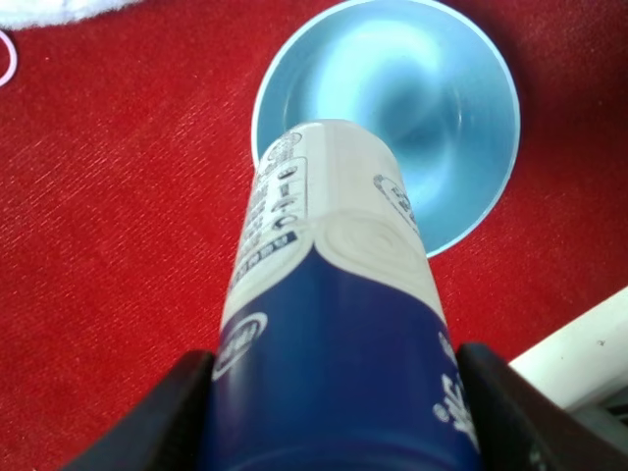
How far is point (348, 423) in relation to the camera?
0.261ft

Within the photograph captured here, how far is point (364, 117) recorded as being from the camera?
0.30 meters

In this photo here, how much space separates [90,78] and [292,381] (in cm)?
25.2

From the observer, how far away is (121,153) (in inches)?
11.96

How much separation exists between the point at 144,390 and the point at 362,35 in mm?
229

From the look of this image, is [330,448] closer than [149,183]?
Yes

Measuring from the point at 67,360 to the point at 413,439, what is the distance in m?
0.30

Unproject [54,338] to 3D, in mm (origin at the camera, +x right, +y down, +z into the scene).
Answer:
(-147, 55, 333)

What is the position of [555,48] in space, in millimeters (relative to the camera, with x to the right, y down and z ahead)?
(119, -96, 304)

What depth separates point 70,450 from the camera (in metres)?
0.35

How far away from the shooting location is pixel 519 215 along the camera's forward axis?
330mm

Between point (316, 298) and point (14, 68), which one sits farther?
point (14, 68)

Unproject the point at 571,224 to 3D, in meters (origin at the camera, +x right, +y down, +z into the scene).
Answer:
(0.140, -0.008, 0.333)

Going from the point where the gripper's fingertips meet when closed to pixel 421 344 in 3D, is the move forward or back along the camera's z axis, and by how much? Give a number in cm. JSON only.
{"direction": "back", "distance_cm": 2.4}

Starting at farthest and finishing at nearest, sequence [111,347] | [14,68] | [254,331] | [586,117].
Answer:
1. [111,347]
2. [586,117]
3. [14,68]
4. [254,331]

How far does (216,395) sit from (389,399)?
0.097 feet

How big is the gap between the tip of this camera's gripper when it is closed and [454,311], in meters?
0.23

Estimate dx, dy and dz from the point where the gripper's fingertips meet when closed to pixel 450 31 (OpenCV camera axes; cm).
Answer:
(5.3, -12.0, 13.5)

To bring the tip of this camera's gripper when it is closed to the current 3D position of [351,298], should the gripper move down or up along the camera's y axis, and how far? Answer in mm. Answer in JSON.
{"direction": "up", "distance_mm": 20}

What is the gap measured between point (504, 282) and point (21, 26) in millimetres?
277

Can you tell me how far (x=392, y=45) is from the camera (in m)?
0.29

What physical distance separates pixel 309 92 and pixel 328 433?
0.790 ft

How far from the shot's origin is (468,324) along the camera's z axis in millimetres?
348

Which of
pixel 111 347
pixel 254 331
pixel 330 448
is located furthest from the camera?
pixel 111 347

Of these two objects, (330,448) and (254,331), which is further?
(254,331)

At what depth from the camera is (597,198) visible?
0.33 meters

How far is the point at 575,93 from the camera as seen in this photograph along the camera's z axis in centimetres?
31.2
